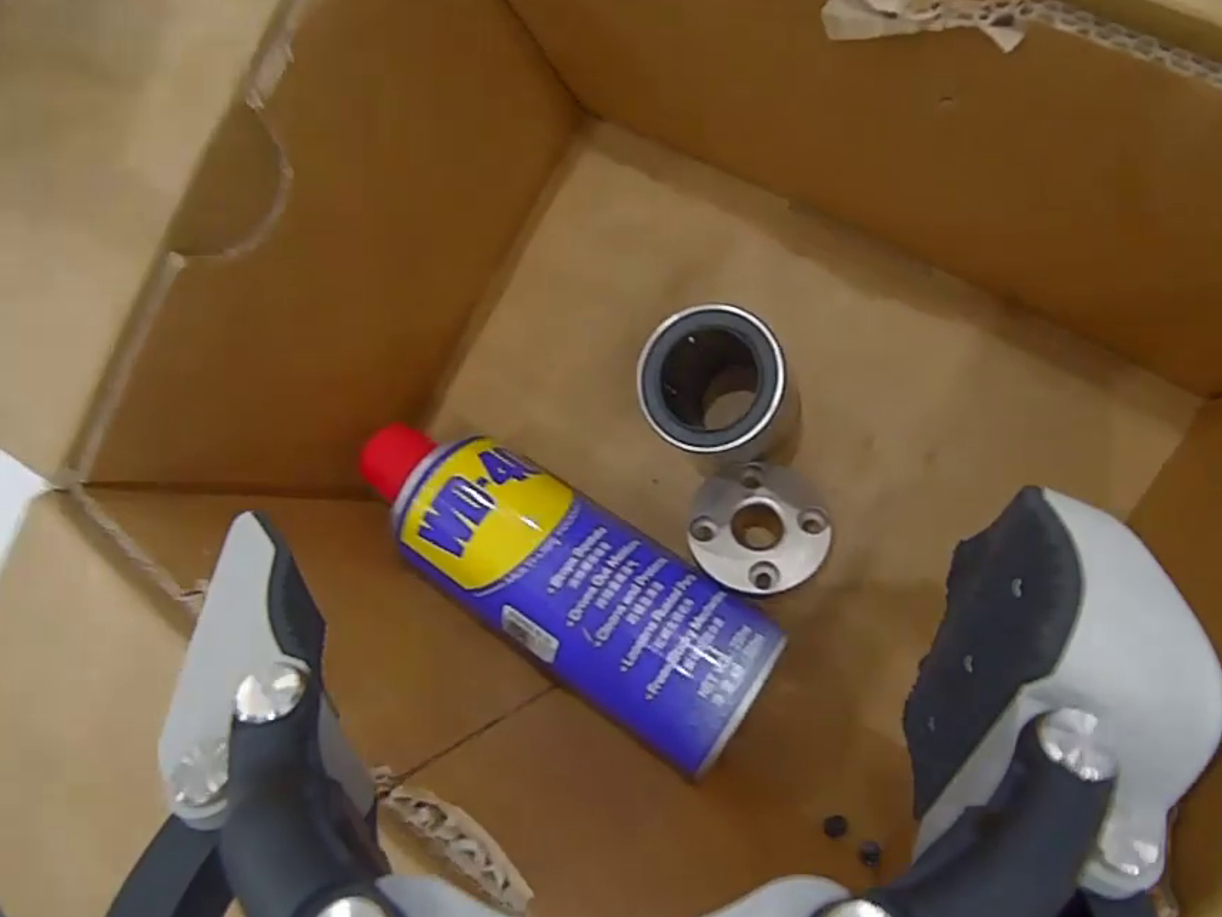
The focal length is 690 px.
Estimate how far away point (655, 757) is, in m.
0.254
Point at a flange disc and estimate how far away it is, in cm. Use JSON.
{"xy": [761, 534], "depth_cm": 27.5}
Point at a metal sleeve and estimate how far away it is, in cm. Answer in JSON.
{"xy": [723, 399], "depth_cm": 29.0}
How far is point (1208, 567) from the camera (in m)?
0.171
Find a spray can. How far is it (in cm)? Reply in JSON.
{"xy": [587, 594], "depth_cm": 24.6}
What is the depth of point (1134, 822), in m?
0.070
